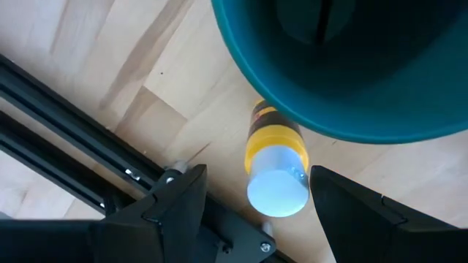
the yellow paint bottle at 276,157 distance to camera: 11 cm
